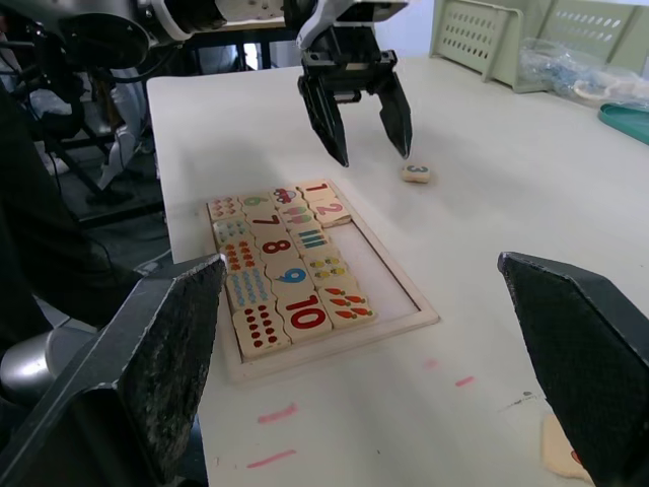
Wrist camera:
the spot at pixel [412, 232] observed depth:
0.321 m
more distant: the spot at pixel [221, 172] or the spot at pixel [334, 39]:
The spot at pixel [221, 172]
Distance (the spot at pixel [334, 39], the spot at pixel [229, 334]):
0.232 m
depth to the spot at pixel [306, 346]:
0.229 m
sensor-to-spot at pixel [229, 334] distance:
0.237 m
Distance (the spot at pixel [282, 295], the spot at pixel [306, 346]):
0.043 m
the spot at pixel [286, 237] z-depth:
0.309 m
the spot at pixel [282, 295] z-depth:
0.258 m
